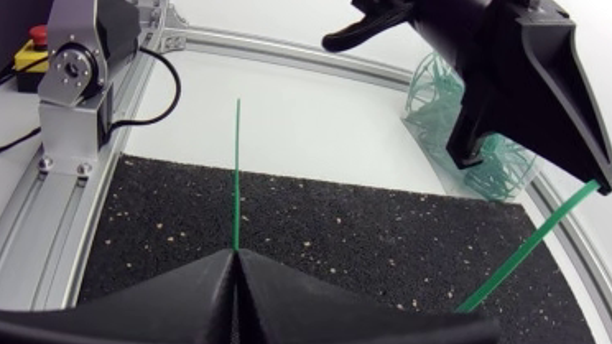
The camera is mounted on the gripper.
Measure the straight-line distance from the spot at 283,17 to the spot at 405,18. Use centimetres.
My estimate is 51 centimetres.
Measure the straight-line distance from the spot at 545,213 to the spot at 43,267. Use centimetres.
My estimate is 72 centimetres.
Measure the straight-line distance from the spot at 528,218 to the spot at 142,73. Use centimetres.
My estimate is 63 centimetres.
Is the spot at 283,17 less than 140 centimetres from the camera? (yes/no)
Yes.
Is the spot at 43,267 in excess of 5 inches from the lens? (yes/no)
Yes.
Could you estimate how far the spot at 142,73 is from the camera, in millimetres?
It's roughly 467 millimetres from the lens.
